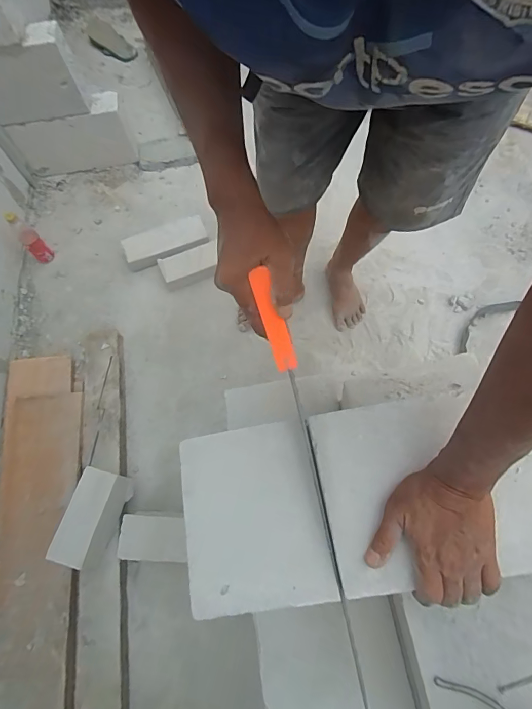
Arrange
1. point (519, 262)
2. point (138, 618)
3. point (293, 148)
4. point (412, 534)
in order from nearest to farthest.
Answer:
point (412, 534), point (293, 148), point (138, 618), point (519, 262)

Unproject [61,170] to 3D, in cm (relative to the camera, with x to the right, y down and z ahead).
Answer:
(-76.1, -68.2, 142.9)

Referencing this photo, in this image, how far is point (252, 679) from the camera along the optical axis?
0.920 metres

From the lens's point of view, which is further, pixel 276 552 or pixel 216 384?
pixel 216 384

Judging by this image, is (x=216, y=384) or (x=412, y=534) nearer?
(x=412, y=534)

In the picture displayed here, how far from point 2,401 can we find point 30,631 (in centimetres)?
59.4

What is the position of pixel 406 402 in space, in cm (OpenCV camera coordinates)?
(17.3, 5.9, 47.2)

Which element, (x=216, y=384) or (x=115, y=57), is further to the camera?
(x=115, y=57)

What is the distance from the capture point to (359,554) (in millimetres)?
418

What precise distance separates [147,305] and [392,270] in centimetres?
81.4

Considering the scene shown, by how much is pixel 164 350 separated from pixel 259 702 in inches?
36.35

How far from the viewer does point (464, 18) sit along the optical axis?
0.199 metres

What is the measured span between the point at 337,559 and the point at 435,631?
0.184 meters

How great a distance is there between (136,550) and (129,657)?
0.254 metres

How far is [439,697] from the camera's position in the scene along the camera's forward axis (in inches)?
17.70

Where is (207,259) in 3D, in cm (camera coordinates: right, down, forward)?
(-18.8, -30.7, 124.5)

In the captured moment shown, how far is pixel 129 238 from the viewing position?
4.302 ft

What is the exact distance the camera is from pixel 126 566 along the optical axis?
95.2cm

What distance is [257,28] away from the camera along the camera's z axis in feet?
0.801

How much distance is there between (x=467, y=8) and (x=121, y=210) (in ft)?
4.569

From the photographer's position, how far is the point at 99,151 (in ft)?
4.688

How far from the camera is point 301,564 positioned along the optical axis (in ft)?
1.397

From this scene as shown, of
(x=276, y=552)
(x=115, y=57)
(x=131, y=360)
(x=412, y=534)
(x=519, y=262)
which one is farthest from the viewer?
(x=115, y=57)
